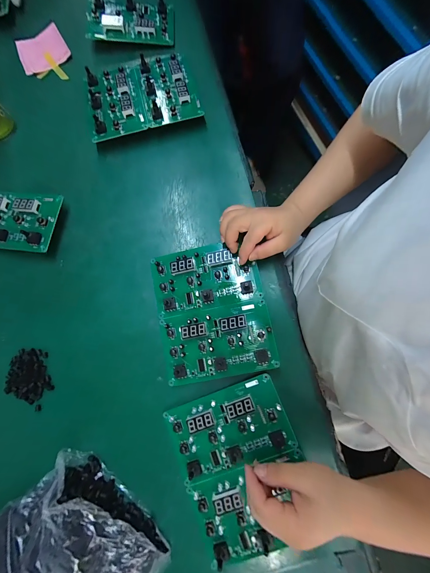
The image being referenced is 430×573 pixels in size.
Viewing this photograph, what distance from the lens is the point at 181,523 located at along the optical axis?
326mm

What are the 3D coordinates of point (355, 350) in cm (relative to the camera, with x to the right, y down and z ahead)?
(12.3, 5.6, 20.6)

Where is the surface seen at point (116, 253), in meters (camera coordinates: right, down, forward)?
(-0.166, -0.056, 0.396)

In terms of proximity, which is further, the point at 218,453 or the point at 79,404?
the point at 79,404

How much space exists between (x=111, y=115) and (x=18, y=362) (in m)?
0.45

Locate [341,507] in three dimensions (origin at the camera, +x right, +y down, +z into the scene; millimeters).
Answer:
(124, 217, 230)

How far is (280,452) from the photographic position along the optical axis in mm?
312

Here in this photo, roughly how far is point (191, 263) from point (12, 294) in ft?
0.99

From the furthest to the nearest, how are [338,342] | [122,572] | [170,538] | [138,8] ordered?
[138,8]
[170,538]
[122,572]
[338,342]

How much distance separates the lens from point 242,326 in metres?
0.34

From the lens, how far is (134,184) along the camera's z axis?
1.348 feet

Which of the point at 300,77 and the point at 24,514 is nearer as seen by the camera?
the point at 24,514

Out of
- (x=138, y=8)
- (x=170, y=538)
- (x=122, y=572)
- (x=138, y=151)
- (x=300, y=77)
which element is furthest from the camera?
(x=300, y=77)

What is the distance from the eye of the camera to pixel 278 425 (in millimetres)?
319

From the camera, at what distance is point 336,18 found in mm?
778

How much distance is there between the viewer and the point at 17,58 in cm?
47.5

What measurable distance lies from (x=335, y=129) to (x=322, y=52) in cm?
26.3

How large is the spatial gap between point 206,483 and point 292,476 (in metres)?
0.14

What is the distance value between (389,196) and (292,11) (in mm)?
1086

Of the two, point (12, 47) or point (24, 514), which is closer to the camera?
point (24, 514)

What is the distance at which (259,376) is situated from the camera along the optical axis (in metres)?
0.34

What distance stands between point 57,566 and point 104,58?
822 mm

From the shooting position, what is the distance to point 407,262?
16.1cm
